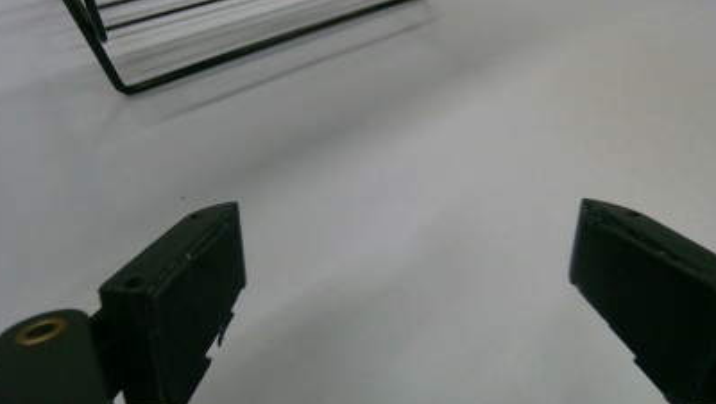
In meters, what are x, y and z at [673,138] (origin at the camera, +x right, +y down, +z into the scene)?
(0.164, -0.033, 0.195)

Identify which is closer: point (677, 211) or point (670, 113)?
point (677, 211)

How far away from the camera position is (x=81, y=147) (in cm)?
16.8

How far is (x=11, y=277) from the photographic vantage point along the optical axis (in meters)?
0.134

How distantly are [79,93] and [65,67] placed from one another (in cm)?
2.5

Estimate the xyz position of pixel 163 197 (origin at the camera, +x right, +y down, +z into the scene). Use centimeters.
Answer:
(-7.7, -0.2, 15.6)

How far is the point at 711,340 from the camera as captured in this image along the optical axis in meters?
0.060

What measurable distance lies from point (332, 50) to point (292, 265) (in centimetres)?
13.4

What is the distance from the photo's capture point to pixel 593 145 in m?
0.188

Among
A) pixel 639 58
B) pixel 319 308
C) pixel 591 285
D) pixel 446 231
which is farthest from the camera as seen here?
pixel 639 58

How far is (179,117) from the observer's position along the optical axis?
0.183 meters

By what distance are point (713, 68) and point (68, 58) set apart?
0.373 meters

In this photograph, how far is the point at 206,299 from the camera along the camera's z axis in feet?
0.248

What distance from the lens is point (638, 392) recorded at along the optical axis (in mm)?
123

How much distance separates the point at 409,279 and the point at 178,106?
13.6 cm

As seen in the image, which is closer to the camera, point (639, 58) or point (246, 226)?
point (246, 226)

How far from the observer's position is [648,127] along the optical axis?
0.653ft

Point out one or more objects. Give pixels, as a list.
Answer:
- wire rack (210,36)
